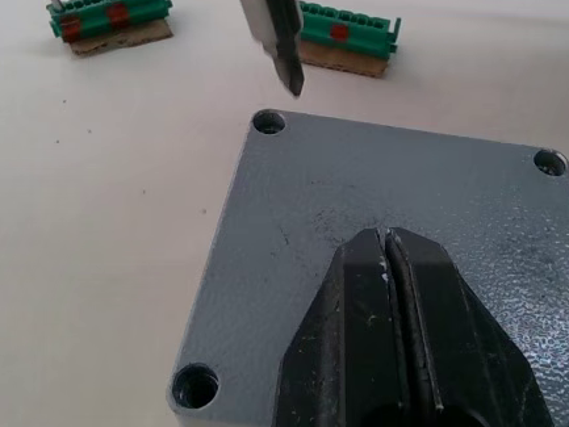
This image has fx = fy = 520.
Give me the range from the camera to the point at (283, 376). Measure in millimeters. 69 millimeters
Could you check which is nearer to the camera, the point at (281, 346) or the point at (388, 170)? The point at (281, 346)
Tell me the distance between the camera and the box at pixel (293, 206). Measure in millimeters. 108 millimeters
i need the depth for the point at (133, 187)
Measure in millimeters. 167 millimeters
